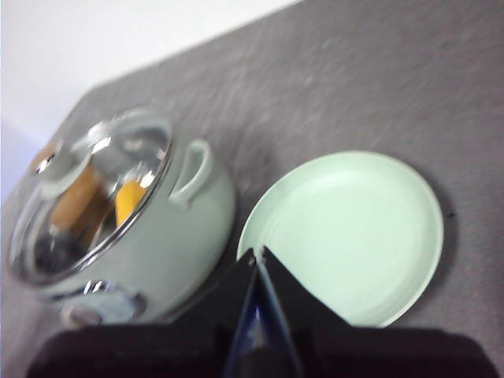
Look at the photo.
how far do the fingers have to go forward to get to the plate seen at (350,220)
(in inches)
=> 8.1 inches
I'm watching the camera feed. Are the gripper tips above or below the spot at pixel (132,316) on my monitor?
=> Above
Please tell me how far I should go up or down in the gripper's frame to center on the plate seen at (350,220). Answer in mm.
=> 87 millimeters down
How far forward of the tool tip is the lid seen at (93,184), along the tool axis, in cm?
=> 34.7 centimeters
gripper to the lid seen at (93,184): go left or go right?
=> Left
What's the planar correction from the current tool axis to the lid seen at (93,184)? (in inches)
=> 9.0 inches to the left; 4.0 inches down
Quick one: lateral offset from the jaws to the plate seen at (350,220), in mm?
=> 93 millimeters to the right
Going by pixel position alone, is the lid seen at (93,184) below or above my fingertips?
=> Above
